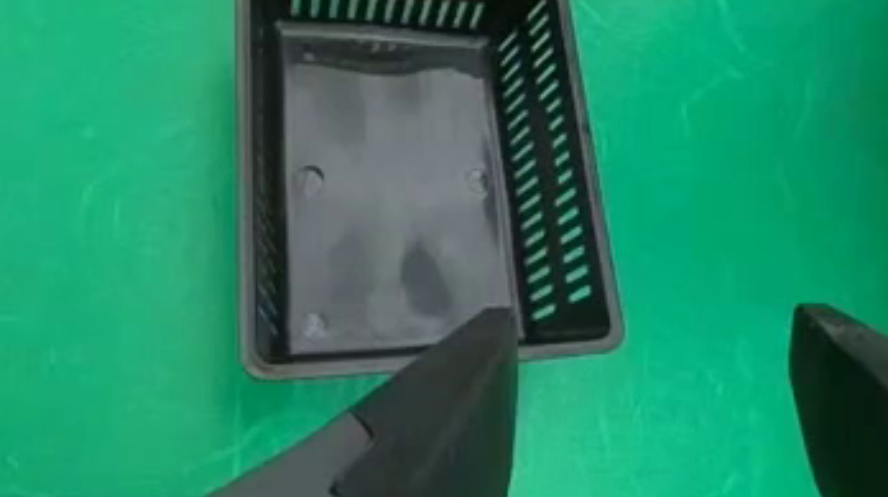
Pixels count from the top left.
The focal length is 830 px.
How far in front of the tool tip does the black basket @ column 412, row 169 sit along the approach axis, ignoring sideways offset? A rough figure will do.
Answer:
About 196 millimeters.
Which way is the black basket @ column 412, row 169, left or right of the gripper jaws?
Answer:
Left for the black basket @ column 412, row 169.
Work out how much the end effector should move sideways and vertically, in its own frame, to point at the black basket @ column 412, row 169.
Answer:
Go 70 millimeters to the left and 43 millimeters down.
